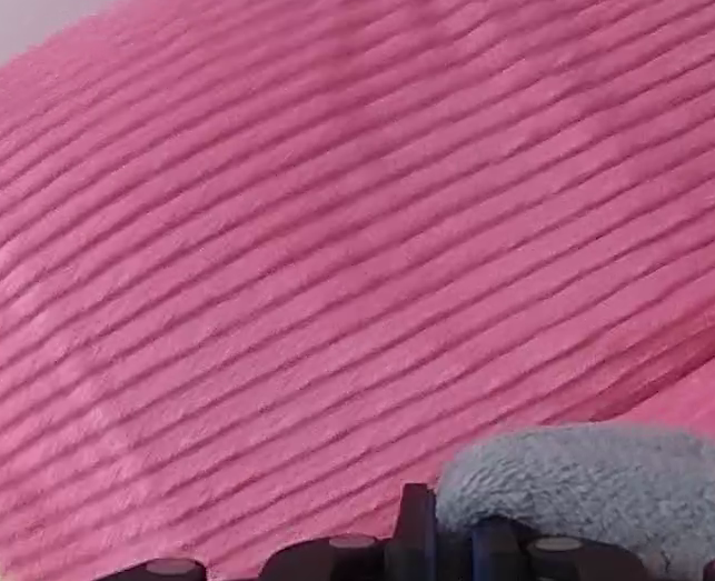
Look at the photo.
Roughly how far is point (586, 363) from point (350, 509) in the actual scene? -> 17 cm
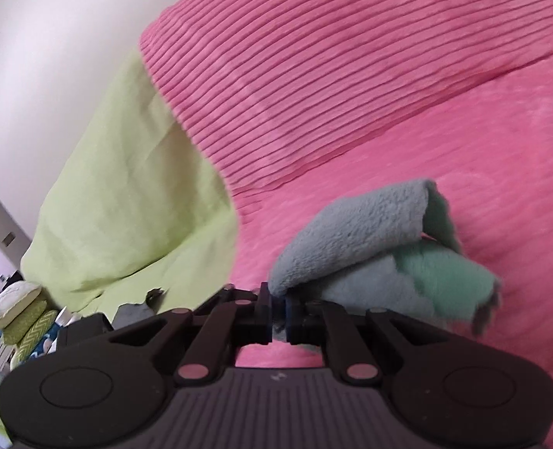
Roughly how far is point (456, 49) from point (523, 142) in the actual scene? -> 23 cm
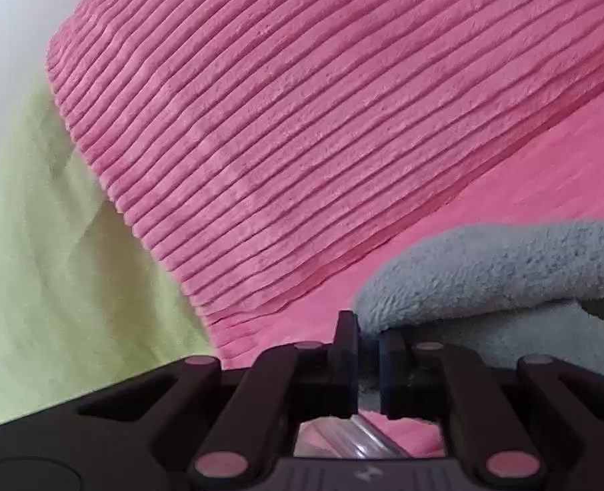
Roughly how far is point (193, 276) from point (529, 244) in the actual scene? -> 50 cm
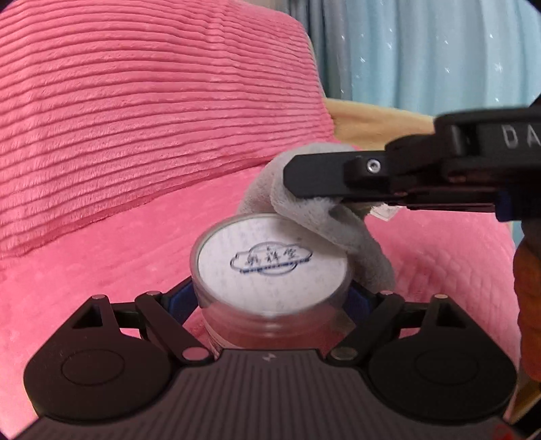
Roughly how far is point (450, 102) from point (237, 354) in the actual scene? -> 81 cm
